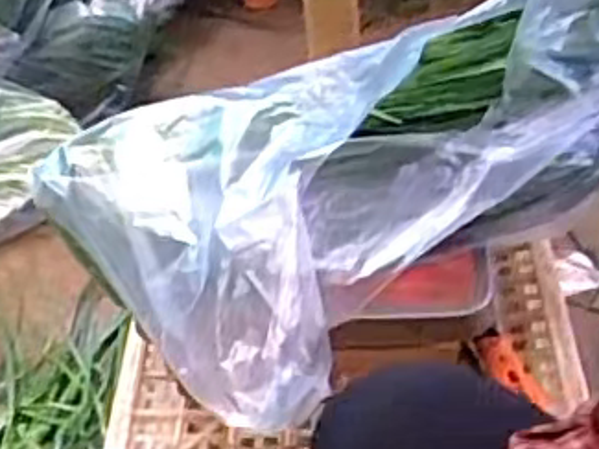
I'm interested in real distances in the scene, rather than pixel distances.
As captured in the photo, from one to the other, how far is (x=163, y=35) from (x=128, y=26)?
0.108m

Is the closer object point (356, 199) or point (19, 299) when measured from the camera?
point (356, 199)

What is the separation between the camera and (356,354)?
2.676 feet

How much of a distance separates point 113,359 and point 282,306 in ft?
1.746

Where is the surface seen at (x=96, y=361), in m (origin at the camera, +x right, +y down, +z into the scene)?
(-0.220, 0.149, 1.115)

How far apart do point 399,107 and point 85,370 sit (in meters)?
0.515

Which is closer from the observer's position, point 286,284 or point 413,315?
point 286,284

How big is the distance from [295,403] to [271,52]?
1.042m

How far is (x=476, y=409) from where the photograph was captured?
59.2cm

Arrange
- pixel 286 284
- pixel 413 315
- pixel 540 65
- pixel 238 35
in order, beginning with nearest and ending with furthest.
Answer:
pixel 286 284 → pixel 540 65 → pixel 413 315 → pixel 238 35

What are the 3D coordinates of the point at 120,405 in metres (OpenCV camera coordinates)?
(-0.153, 0.155, 0.881)

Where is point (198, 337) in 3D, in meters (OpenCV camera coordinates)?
(-0.064, 0.072, 0.651)

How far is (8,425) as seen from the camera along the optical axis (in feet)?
3.428

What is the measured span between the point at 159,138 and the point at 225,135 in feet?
0.174

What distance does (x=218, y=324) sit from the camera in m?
0.639

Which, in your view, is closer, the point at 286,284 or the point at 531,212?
the point at 286,284

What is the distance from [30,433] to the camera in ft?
3.388

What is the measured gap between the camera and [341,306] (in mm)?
696

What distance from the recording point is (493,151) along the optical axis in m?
0.732

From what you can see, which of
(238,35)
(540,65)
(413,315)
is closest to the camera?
(540,65)

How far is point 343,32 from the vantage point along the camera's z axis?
1.165 metres

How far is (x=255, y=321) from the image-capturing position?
63.5cm

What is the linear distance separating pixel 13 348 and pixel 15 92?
368mm
